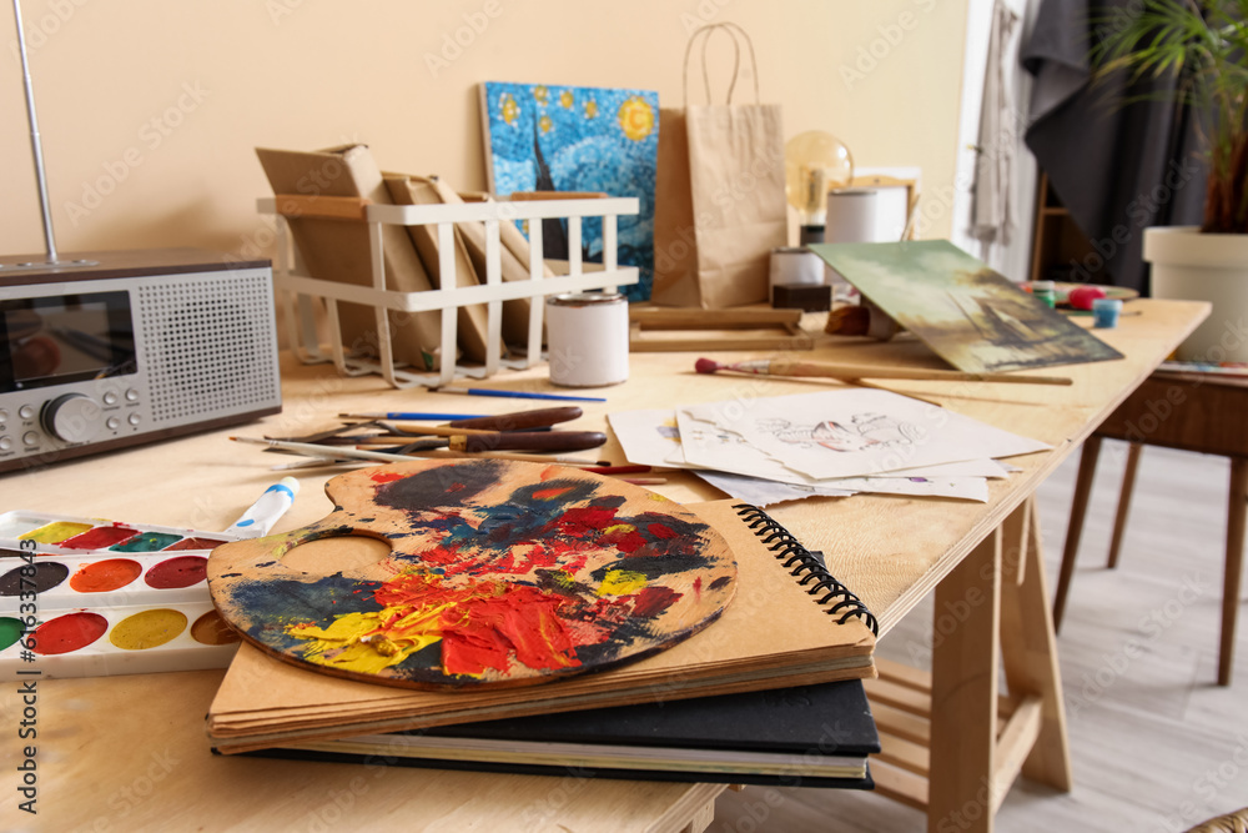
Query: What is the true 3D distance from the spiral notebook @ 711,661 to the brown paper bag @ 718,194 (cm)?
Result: 94.5 cm
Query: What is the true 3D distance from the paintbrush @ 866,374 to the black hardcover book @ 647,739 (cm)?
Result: 56.0 cm
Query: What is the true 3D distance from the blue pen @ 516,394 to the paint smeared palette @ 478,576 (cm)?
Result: 42.9 cm
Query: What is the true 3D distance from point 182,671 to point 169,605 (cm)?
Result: 3.8 cm
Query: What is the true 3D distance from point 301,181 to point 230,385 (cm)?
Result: 24.8 cm
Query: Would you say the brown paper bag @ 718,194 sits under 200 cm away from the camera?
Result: yes
